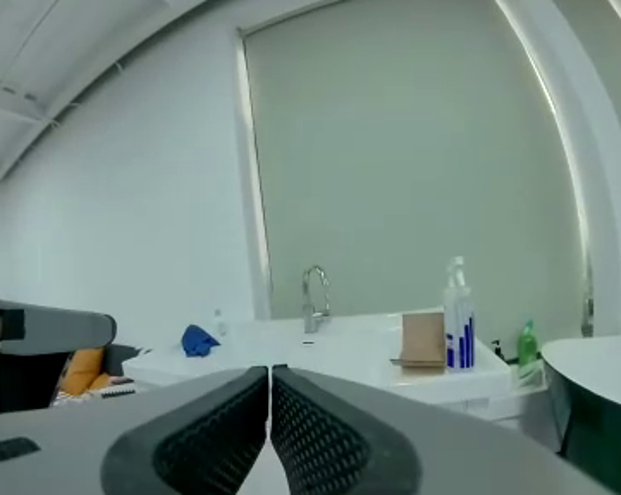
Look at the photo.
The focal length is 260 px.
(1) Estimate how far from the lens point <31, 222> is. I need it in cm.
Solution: 179.6 cm
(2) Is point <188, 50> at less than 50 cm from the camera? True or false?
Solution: false
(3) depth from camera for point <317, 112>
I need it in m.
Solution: 1.231 m
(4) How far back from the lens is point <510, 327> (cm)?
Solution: 101.5 cm
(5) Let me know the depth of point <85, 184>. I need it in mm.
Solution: 1504 mm
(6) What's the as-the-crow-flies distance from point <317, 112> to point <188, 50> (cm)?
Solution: 97.5 cm
